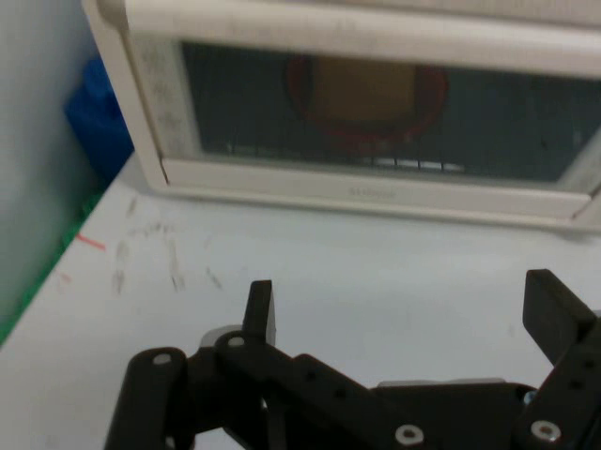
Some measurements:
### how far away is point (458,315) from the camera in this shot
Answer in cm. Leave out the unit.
54.0

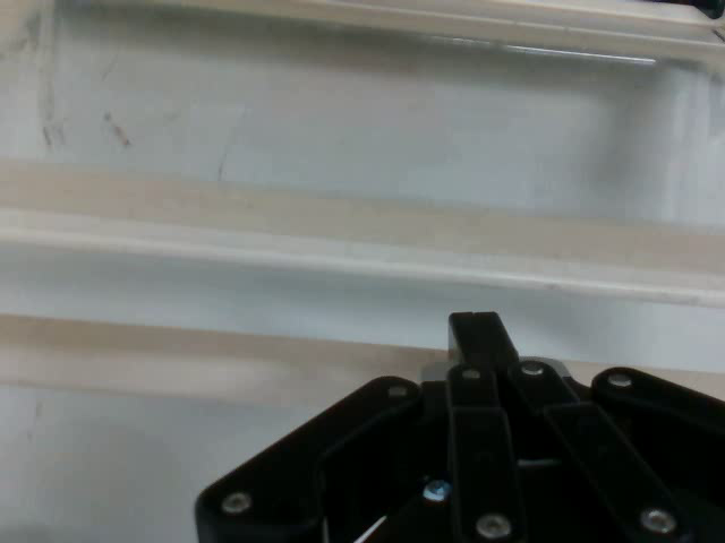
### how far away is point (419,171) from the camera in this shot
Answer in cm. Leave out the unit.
39.4

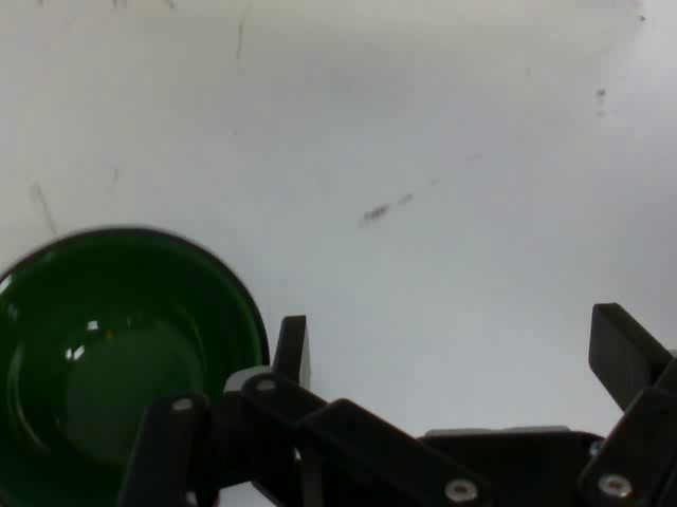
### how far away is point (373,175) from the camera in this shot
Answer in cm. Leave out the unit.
45.3

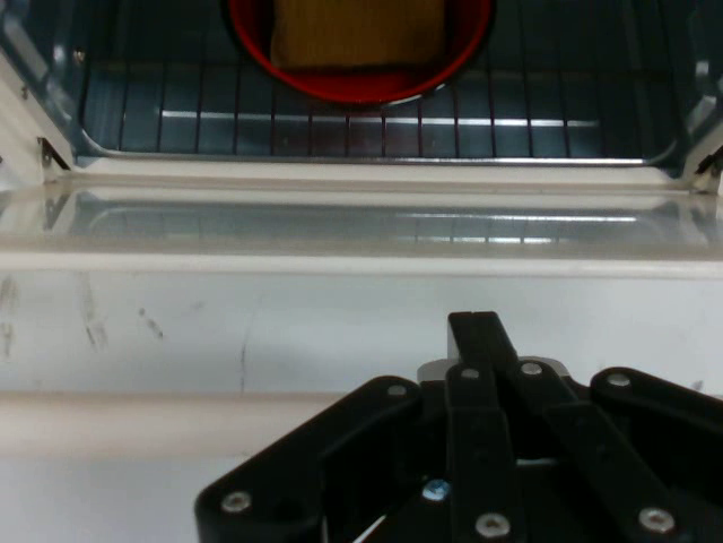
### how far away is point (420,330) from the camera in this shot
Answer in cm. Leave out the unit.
43.9

